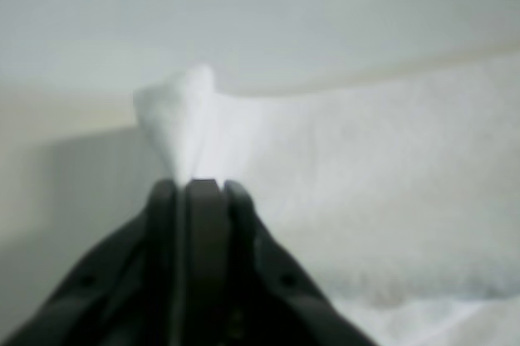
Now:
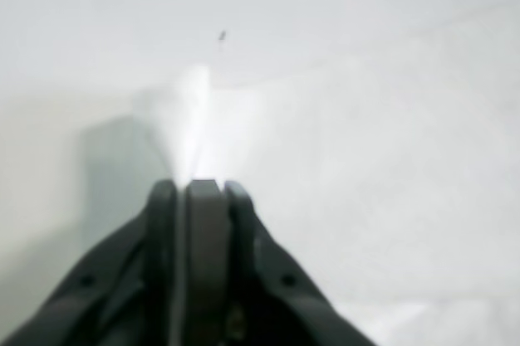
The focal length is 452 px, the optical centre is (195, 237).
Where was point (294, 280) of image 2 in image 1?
on the gripper
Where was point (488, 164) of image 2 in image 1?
out of view
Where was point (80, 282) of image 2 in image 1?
on the gripper
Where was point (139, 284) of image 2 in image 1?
on the gripper
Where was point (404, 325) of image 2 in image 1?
out of view
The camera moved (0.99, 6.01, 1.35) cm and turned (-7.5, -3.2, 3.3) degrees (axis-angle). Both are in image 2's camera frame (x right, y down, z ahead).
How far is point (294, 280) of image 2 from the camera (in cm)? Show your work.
Same point in image 1: it moves with the camera, so can't triangulate
Estimated depth ≈ 8.6 cm
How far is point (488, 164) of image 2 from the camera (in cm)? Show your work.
Same point in image 1: out of view, so can't triangulate
Estimated depth ≈ 12.6 cm
